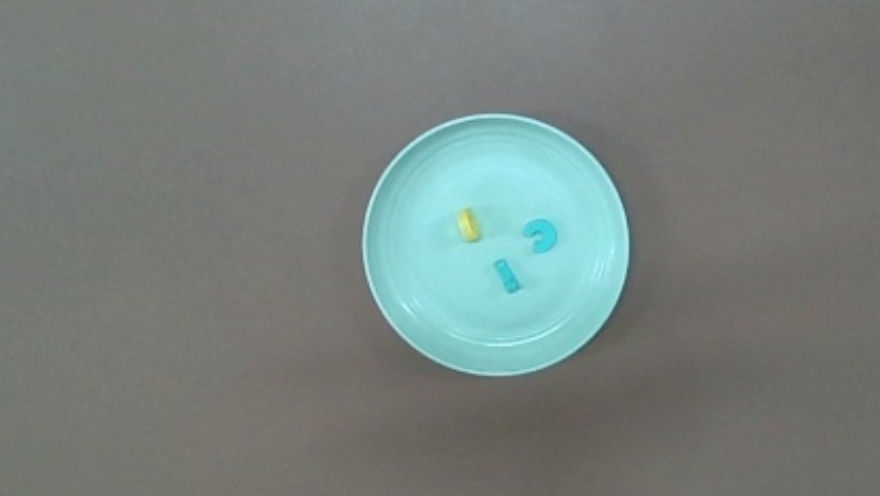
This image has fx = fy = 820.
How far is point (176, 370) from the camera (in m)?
0.659
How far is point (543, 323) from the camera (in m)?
0.637
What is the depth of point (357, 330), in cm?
65.0
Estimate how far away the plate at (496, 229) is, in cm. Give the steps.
Real size ≈ 19.7 cm
Opposite edges: (364, 244), (627, 244)
Size in the image = 627 - 364 = 263 px
Depth = focal length * real size / size in the image = 820 * 19.7 / 263 = 61.4 cm
